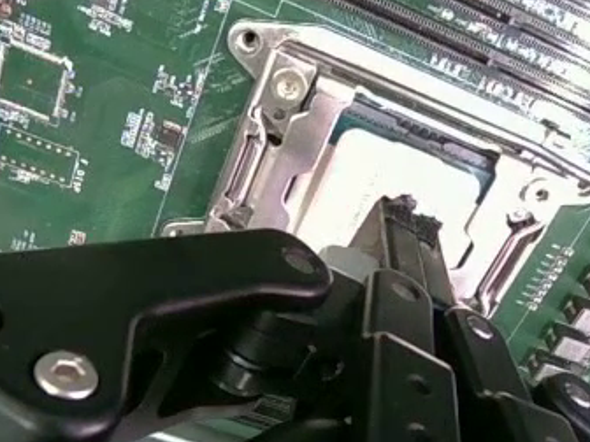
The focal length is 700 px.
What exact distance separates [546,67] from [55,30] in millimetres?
116

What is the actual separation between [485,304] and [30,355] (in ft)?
0.468

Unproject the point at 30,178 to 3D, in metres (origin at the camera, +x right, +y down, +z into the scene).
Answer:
(-0.068, -0.011, 0.187)

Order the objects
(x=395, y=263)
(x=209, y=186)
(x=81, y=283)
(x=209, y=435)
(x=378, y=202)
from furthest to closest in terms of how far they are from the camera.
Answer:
(x=209, y=435), (x=209, y=186), (x=378, y=202), (x=395, y=263), (x=81, y=283)

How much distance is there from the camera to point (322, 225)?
0.180 metres

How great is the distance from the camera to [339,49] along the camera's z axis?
0.166m

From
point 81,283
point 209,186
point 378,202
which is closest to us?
point 81,283

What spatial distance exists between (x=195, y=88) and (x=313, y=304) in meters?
0.081

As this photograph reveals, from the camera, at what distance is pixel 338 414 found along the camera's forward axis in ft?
0.311

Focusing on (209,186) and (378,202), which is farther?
(209,186)

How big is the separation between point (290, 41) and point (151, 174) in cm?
5.1

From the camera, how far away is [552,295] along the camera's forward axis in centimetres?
19.4

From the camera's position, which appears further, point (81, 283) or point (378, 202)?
point (378, 202)

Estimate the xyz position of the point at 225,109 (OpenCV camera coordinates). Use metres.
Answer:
(-0.017, -0.027, 0.176)

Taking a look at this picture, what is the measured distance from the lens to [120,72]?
0.569ft

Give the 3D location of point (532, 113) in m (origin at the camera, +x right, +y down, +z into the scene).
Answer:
(0.059, -0.027, 0.171)

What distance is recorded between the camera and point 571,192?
179 mm

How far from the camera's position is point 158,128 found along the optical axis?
0.179m

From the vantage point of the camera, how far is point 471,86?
0.169m

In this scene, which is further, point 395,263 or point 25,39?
point 25,39

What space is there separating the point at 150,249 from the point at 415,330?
4.4cm

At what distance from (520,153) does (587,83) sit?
0.023 metres

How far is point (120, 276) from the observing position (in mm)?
92
